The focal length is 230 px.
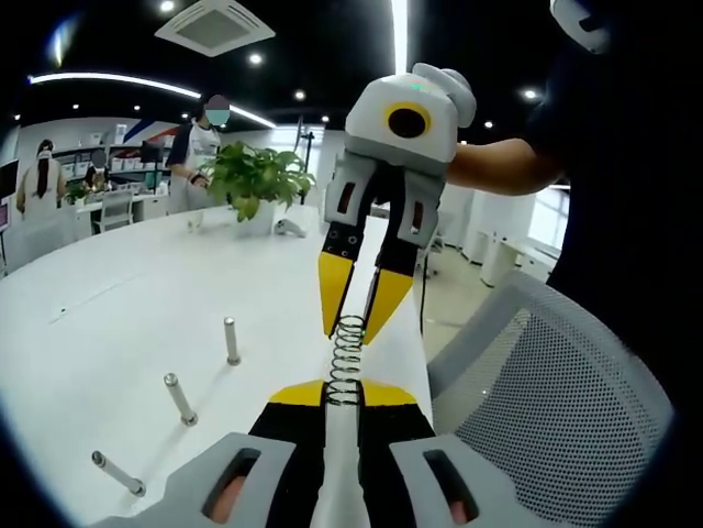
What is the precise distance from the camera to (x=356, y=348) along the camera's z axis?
0.132 m

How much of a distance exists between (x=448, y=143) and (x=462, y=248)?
17.190 ft

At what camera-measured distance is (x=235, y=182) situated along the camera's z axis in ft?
2.144

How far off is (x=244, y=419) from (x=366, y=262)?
0.532 m

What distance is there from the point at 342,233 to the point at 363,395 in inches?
3.65

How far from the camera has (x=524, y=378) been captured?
0.165 meters

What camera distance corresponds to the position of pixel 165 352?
0.205 meters

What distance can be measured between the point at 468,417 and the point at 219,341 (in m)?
0.313

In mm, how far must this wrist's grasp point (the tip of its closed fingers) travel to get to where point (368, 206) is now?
114

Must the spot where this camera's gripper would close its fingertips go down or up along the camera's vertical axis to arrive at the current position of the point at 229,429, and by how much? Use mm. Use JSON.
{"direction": "down", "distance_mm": 77}

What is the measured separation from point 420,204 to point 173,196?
150.4 centimetres

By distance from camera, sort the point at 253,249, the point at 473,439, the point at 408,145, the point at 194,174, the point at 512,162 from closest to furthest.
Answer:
the point at 408,145 < the point at 473,439 < the point at 512,162 < the point at 253,249 < the point at 194,174

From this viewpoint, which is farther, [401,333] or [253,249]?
[253,249]

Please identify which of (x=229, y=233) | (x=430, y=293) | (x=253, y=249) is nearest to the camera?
(x=253, y=249)

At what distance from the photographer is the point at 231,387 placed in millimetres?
194

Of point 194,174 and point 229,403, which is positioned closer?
point 229,403

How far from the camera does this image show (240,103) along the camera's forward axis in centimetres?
359.6

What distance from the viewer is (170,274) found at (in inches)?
15.26

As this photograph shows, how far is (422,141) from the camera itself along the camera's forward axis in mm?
124

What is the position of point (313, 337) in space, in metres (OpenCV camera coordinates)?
(-0.046, 0.086, 0.304)

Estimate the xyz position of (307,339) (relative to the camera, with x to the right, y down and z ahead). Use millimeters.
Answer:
(-53, 87, 296)

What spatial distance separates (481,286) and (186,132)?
3.996 m

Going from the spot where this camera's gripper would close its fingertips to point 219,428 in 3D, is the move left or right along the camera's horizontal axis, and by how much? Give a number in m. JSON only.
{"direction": "left", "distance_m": 0.115}

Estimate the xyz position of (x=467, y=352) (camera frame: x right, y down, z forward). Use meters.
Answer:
(0.147, 0.097, 0.246)

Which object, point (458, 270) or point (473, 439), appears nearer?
point (473, 439)

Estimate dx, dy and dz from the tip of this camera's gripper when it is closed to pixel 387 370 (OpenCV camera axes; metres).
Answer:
(0.044, 0.058, 0.145)

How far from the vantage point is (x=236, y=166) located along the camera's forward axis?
646 mm
